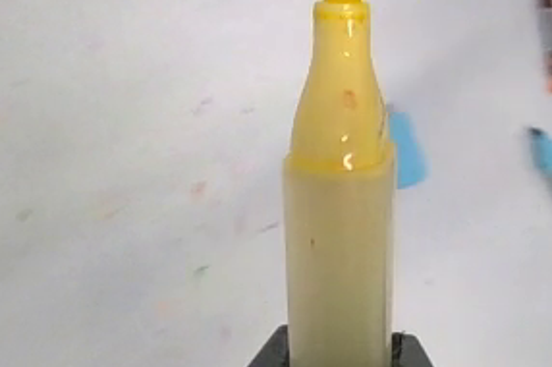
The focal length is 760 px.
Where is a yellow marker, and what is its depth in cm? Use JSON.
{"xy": [340, 159], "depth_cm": 9.7}
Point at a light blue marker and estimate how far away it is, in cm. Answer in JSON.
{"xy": [551, 159], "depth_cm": 50.5}
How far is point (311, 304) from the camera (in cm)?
10.5
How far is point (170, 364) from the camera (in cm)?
34.0
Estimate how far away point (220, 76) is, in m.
0.364
